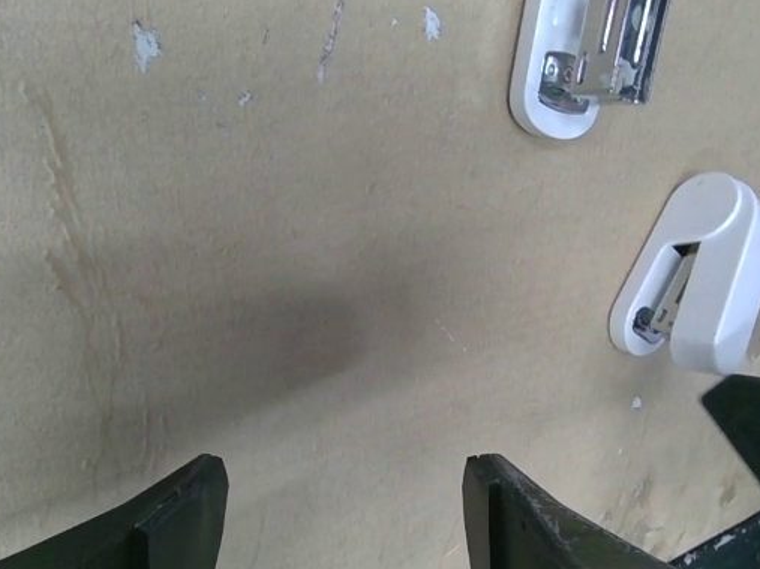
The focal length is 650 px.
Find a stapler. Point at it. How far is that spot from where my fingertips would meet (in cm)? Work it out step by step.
Where the fingertips would meet: pixel (353, 468), depth ≈ 14.8 cm
Stapler: pixel (688, 301), depth ≈ 21.2 cm
Ahead = object depth - fingertip depth = 21.2 - 14.8 = 6.4 cm
Right of the fingertips ≈ 10.7 cm
Down from the fingertips ≈ -4.4 cm
Distance = √(ahead² + right² + down²) = √(6.4² + 10.7² + (-4.4)²) = 13.2 cm
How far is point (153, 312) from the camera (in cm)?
14.9
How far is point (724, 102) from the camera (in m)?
0.229
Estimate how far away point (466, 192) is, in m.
0.184
